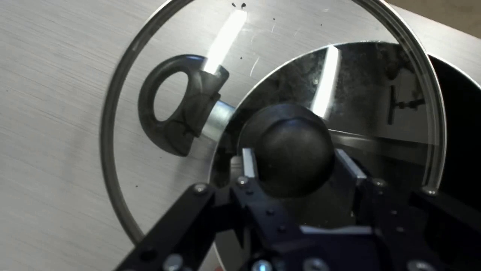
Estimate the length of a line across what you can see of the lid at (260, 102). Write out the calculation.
True size ≈ 25.1 cm
Endpoints: (100, 130), (434, 73)
Apparent size = √((434 - 100)² + (130 - 73)²) = 339 px
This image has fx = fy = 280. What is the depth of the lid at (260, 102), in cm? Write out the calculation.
Depth = focal length × true size / apparent size = 280 × 25.1 / 339 = 20.7 cm
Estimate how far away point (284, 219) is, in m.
0.093
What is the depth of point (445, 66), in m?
0.218
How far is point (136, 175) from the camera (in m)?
0.331
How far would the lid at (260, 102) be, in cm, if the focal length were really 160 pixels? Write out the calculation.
Depth = focal length × true size / apparent size = 160 × 25.1 / 339 = 11.8 cm
